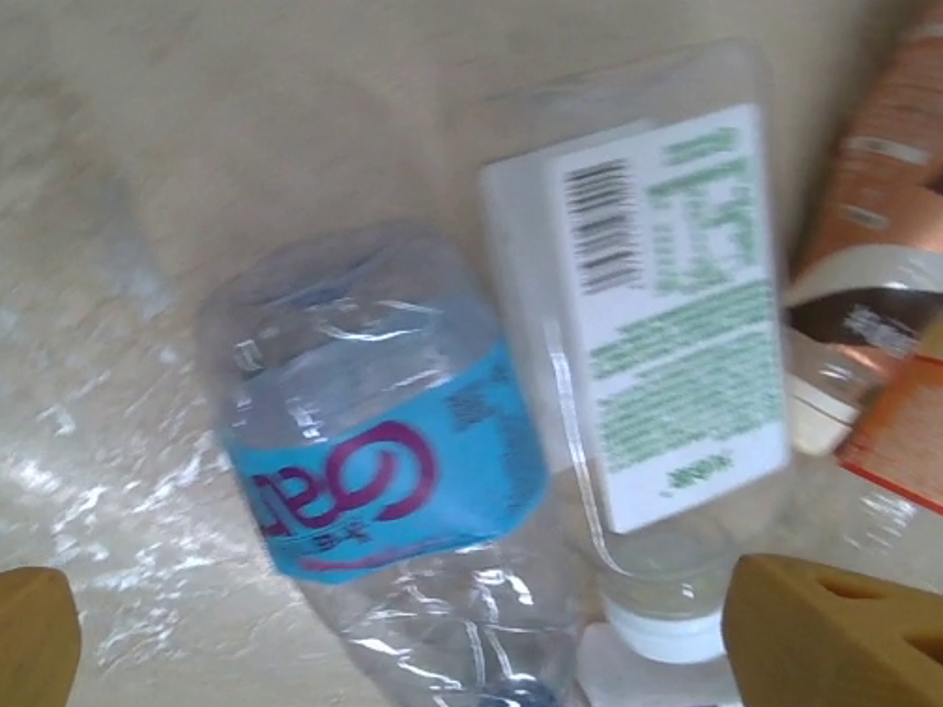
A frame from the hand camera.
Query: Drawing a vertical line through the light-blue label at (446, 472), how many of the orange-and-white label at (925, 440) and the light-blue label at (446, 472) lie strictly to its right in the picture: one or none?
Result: One
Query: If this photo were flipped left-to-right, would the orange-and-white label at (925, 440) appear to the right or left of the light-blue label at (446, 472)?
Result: Left
